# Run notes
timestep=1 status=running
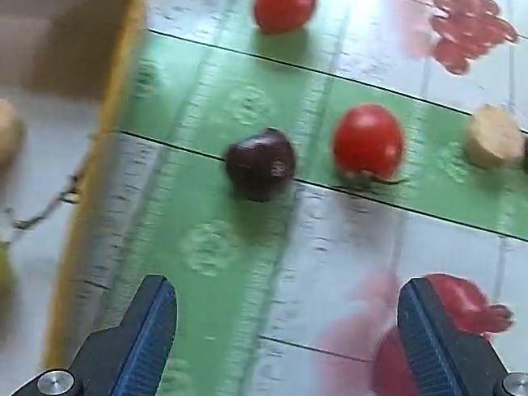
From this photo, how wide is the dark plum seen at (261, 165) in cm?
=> 2.8 cm
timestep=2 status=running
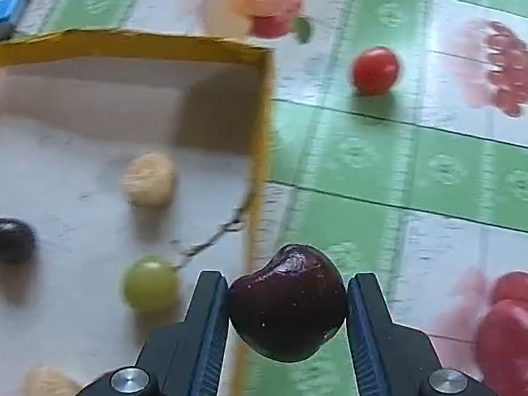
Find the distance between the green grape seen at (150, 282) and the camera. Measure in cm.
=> 21.5 cm
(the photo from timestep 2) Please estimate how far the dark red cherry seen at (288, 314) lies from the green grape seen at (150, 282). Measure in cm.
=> 12.3 cm
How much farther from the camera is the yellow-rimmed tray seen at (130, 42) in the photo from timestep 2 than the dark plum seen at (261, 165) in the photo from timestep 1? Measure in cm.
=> 7.2 cm
